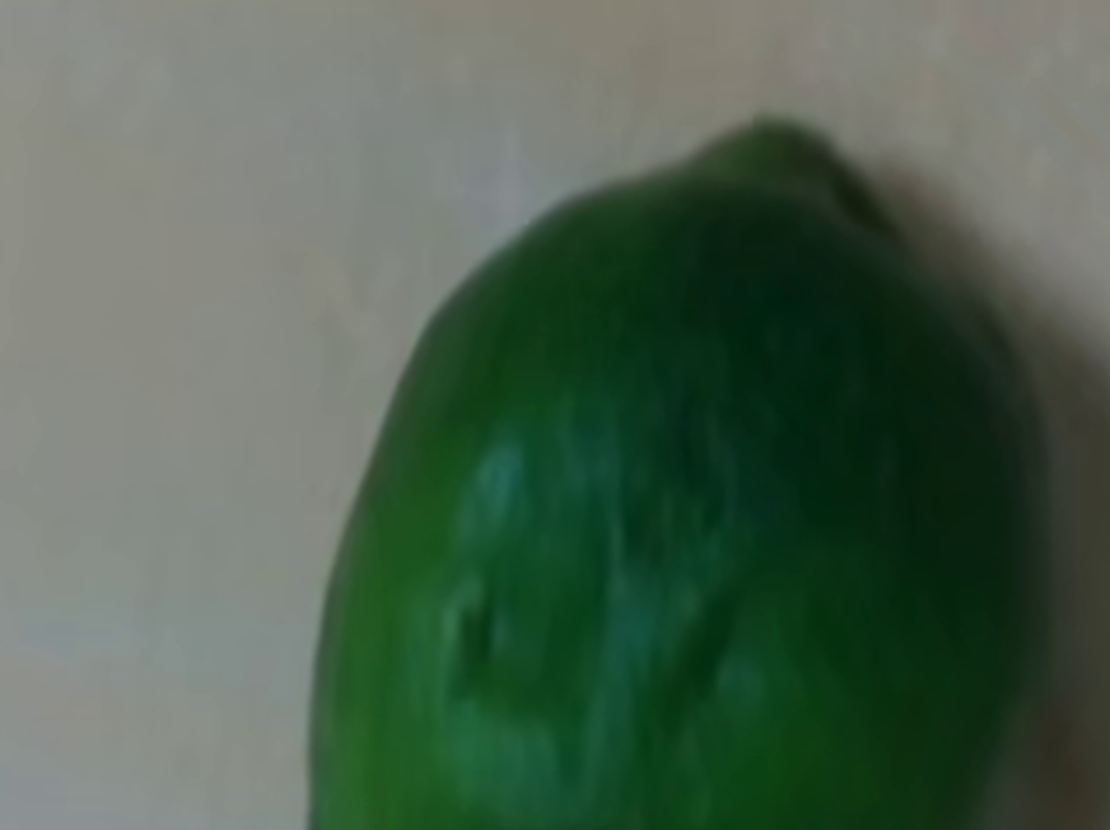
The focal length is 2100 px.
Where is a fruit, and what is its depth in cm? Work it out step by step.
Location: (670, 621)
Edges: (358, 495), (1007, 765)
Apparent span = sqrt((1007 - 358)^2 + (765 - 495)^2) = 703 px
True span: about 5.8 cm
Depth = focal length * true span / apparent span = 2100 * 5.8 / 703 = 17.3 cm
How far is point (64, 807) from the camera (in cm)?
23.6
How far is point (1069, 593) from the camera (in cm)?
20.9
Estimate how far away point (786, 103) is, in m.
0.20
